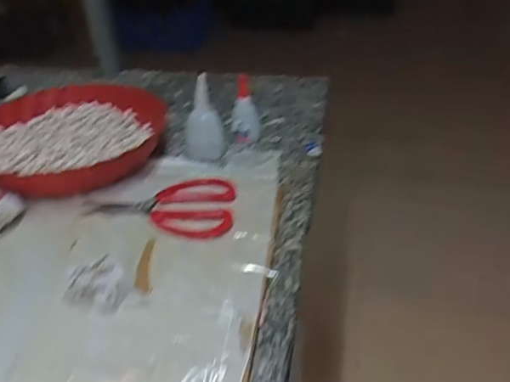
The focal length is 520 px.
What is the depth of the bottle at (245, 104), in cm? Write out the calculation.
Edge pixels: (246, 74), (246, 141)
Actual span across the line of sight ~ 8.4 cm
Apparent span = 141 - 74 = 67 px
Depth = focal length * actual span / apparent span = 520 * 8.4 / 67 = 65.2 cm
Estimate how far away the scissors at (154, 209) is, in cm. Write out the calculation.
Edge pixels: (84, 201), (234, 201)
Actual span across the line of sight ~ 16.2 cm
Apparent span = 234 - 84 = 150 px
Depth = focal length * actual span / apparent span = 520 * 16.2 / 150 = 56.2 cm
